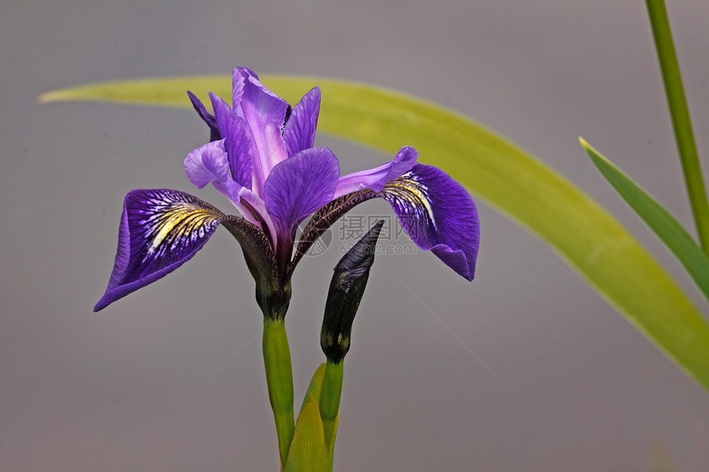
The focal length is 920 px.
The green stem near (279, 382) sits 0.200 m from the camera.
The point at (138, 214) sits 0.196 m from the camera.
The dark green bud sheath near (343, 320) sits 0.201 m from the camera.
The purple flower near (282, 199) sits 0.197 m from the camera.
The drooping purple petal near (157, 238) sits 0.195 m from the camera.
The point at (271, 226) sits 0.208 m from the camera.
